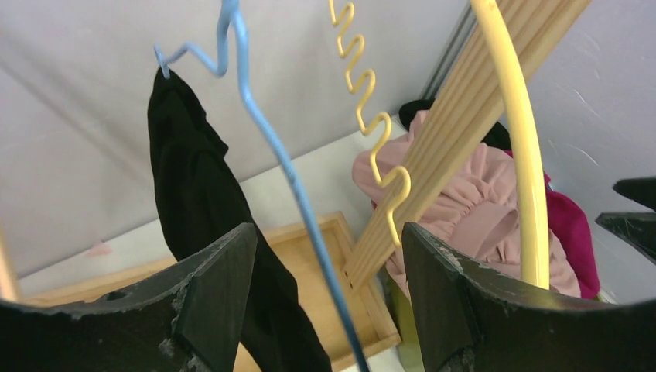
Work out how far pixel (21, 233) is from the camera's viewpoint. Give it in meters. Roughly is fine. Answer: approx. 0.44 metres
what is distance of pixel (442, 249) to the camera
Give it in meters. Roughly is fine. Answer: approx. 0.11 metres
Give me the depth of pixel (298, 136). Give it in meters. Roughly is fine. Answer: approx. 0.68 metres
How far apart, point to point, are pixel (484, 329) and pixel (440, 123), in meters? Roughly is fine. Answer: approx. 0.23 metres
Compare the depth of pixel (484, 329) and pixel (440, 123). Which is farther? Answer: pixel (440, 123)
